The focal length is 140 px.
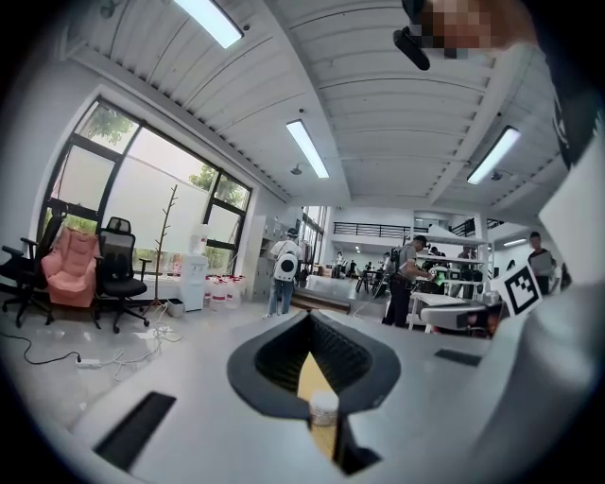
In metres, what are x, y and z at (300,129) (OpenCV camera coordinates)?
(-0.060, -1.303, 1.423)

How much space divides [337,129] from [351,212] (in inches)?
131.31

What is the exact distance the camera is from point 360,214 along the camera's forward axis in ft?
15.234

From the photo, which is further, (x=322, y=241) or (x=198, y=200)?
(x=322, y=241)

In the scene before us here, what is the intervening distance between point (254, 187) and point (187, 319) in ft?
9.818

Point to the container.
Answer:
(323, 407)

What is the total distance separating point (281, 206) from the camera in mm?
4083

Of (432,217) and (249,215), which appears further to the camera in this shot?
(432,217)

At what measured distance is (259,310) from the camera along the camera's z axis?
7.859 feet

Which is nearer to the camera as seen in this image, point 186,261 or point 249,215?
point 186,261

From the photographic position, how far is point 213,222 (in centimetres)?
260.1

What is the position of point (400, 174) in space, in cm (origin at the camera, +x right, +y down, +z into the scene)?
(183.9, -126.6, 231.0)

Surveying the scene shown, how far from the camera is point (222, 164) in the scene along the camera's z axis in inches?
94.65

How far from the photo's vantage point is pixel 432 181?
2.175 m

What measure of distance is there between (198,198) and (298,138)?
2.085 meters

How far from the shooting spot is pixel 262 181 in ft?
10.381

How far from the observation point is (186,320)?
1.392 metres

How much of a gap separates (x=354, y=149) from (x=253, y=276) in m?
2.993
